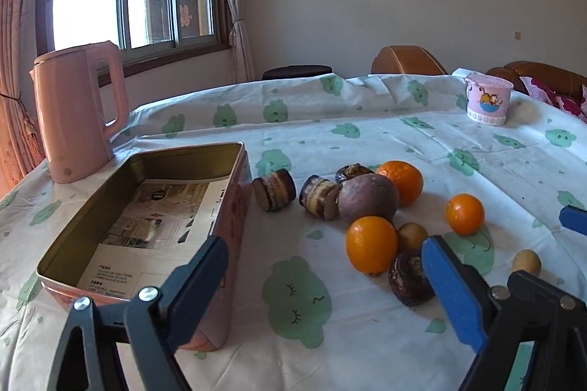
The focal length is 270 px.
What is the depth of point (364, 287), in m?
0.160
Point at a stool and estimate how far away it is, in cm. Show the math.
Pixel: (292, 72)
Edge pixels: (263, 73), (332, 69)
Apparent size = √((332 − 263)² + (73 − 69)²) = 69 px
Actual size ≈ 57.1 cm
Depth = focal length × actual size ÷ apparent size = 270 × 57.1 ÷ 69 = 223.4 cm
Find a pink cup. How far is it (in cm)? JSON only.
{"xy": [487, 93], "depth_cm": 40.7}
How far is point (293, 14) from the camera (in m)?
2.225
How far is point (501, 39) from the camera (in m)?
2.055
